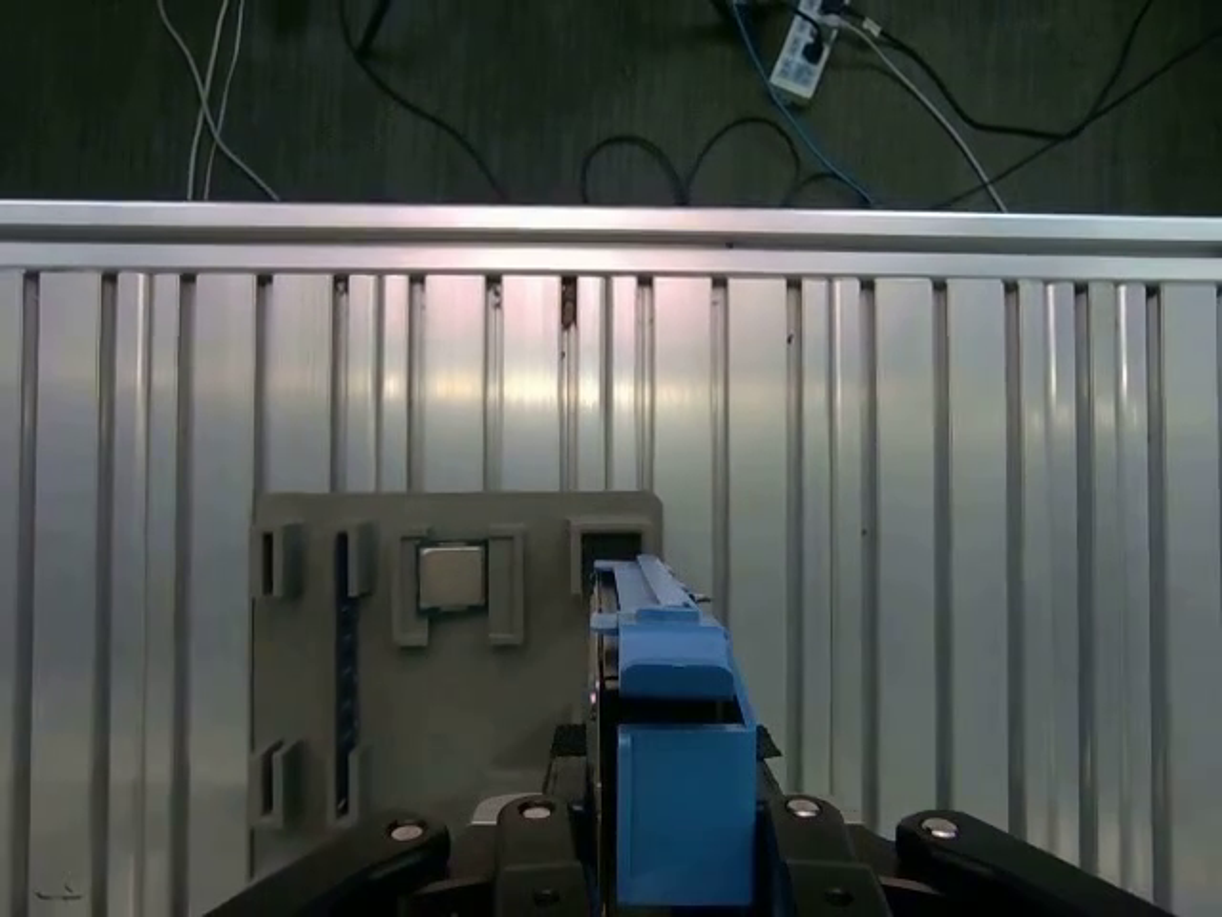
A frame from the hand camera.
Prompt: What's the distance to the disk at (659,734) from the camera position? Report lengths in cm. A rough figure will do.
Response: 11 centimeters

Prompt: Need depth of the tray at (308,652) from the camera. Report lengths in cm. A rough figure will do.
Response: 38 centimeters

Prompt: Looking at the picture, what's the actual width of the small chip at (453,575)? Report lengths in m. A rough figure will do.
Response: 0.03 meters

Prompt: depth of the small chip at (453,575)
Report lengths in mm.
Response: 377 millimeters

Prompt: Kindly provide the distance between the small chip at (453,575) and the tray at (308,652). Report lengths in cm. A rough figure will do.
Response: 9 centimeters

